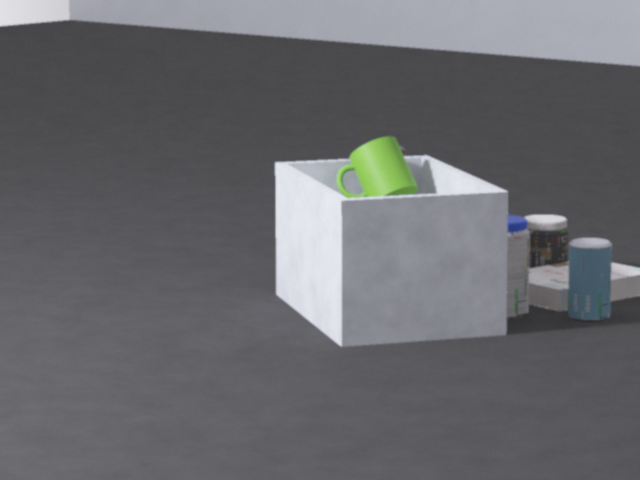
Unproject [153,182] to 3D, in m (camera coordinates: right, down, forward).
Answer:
(-0.363, -0.125, 4.662)

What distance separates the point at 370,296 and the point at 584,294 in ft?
1.195

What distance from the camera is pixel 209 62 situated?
708.7cm

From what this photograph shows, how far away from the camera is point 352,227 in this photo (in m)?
3.139

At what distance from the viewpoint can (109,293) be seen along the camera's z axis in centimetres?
354.1

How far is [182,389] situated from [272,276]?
763 mm

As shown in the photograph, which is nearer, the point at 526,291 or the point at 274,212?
the point at 526,291

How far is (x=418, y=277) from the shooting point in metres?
3.182

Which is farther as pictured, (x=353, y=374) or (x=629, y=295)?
(x=629, y=295)

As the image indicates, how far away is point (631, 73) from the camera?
6714 millimetres

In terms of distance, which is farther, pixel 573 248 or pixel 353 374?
pixel 573 248

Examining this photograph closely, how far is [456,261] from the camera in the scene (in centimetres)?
319.4

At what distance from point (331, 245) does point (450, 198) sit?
191 millimetres

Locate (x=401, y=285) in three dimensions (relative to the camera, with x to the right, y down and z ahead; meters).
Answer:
(0.121, 0.068, 3.177)

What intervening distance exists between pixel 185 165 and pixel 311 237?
163.6 cm

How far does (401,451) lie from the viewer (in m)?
2.632

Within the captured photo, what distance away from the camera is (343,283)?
3.151 metres
